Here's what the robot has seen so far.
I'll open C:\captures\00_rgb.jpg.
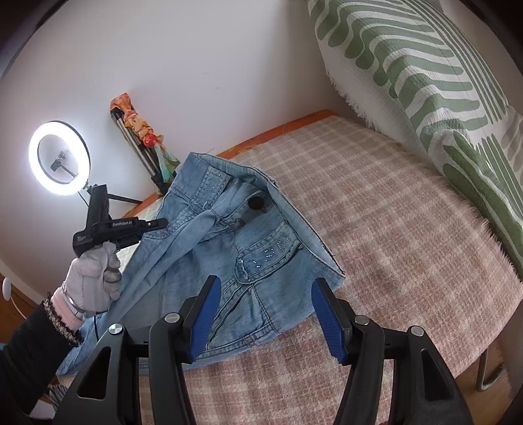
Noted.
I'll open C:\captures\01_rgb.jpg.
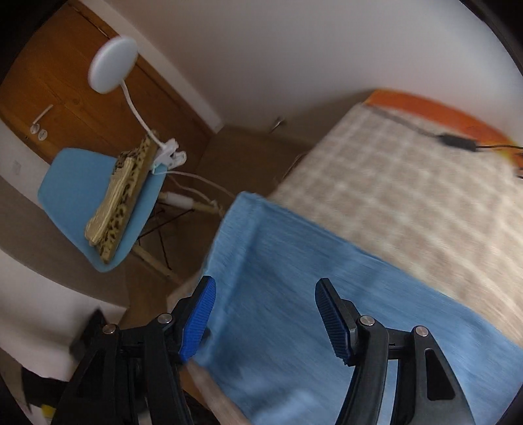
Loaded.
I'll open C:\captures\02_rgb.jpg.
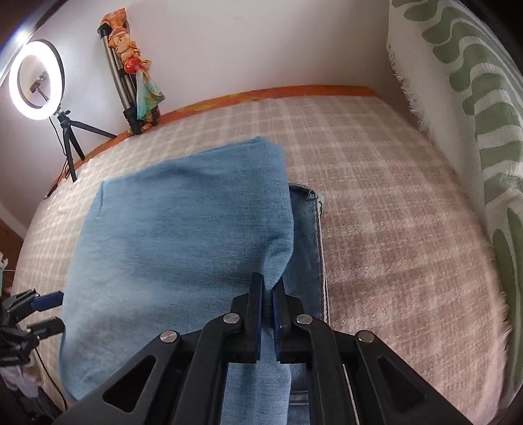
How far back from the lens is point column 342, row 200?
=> It's about 182 mm away.
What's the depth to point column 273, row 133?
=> 254 mm or so.
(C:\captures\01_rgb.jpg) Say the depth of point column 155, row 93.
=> Estimated at 909 mm.
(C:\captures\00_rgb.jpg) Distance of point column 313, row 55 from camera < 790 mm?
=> Yep
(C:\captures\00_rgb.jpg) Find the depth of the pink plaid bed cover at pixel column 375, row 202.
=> 251 mm, roughly.
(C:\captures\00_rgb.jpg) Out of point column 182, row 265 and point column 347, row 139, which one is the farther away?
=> Point column 347, row 139 is the more distant one.
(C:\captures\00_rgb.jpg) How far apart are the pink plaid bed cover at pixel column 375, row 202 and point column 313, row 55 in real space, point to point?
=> They're about 471 mm apart.
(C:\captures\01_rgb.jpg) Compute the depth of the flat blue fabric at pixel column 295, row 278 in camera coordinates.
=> I'd estimate 213 mm.
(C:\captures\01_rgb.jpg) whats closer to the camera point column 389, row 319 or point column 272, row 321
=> Going with point column 389, row 319.
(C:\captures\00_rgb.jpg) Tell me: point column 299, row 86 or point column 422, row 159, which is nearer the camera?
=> Point column 422, row 159, by the look of it.
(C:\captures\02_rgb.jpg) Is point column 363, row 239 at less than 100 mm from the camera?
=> Nope
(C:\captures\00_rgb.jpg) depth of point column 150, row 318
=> I'd estimate 266 mm.
